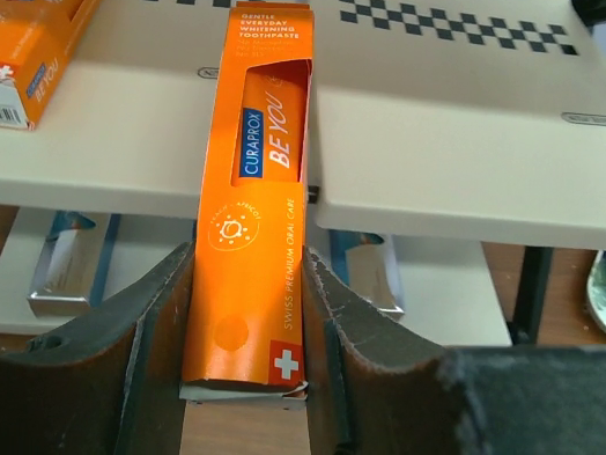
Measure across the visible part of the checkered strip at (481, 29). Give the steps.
True size ≈ 17.8 cm
Edge pixels: (340, 8), (567, 42)
Apparent size = √((567 − 340)² + (42 − 8)²) = 230 px
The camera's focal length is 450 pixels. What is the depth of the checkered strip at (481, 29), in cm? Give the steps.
Distance from the camera = focal length × true size ÷ apparent size = 450 × 17.8 ÷ 230 = 34.8 cm
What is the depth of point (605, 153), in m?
0.270
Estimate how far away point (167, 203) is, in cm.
21.3
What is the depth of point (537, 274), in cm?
41.0
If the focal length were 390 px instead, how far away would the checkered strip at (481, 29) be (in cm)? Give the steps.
Distance from the camera = focal length × true size ÷ apparent size = 390 × 17.8 ÷ 230 = 30.2 cm
